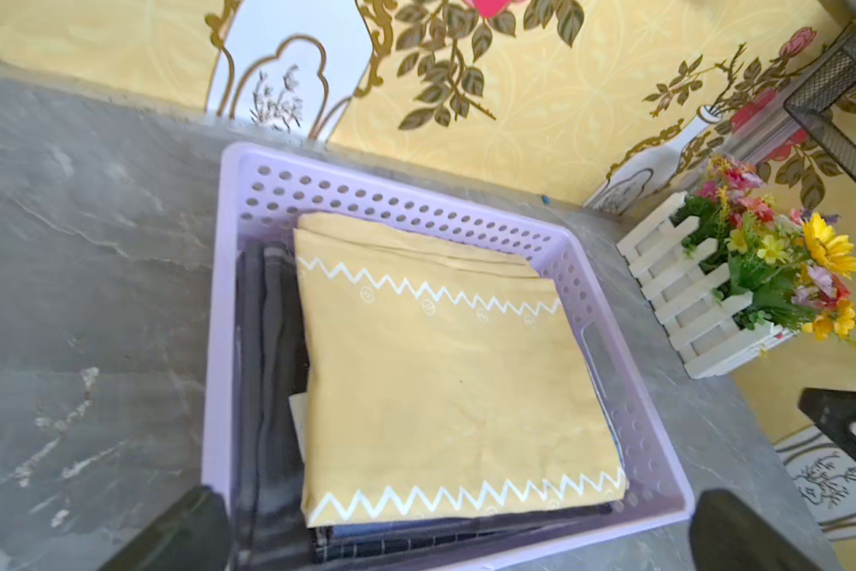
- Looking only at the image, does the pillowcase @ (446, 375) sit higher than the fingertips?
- Yes.
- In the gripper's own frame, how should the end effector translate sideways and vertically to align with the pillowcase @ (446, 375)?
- In the gripper's own frame, pointing the fingers straight at the pillowcase @ (446, 375) calls for a shift of 0.3 cm to the left and 14.5 cm down.
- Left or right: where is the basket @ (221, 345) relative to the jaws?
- In the photo, the basket @ (221, 345) is found to the left of the gripper.
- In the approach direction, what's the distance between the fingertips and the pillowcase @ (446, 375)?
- The along-axis distance from the fingertips to the pillowcase @ (446, 375) works out to 20.2 cm.
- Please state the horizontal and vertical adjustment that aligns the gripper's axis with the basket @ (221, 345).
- In the end effector's frame, pointing the fingers straight at the basket @ (221, 345) calls for a shift of 11.4 cm to the left and 6.6 cm down.
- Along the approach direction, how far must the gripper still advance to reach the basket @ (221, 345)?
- Along the tool axis, the basket @ (221, 345) sits beyond the tool tip by 13.2 cm.
